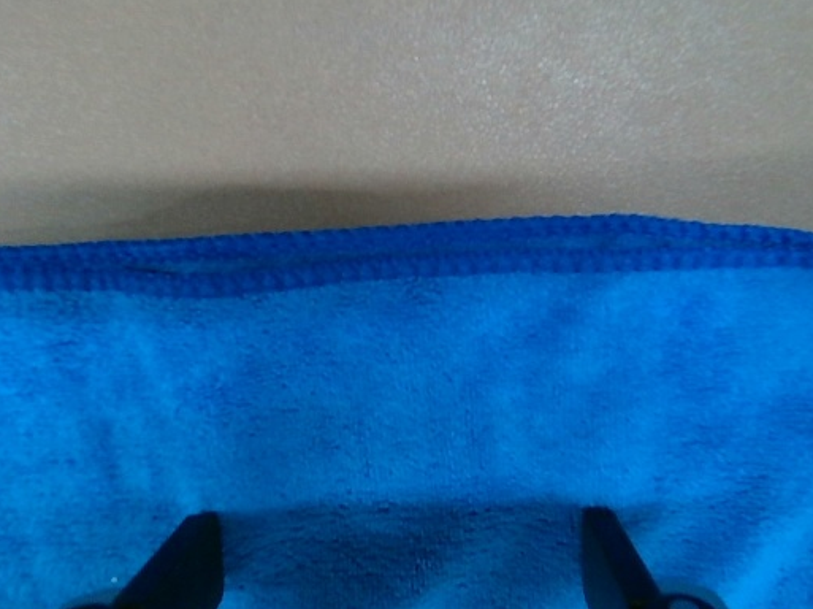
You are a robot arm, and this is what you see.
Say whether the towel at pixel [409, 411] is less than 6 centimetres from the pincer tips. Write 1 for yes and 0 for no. 1
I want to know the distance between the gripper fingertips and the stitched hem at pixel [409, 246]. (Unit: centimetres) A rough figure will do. 8
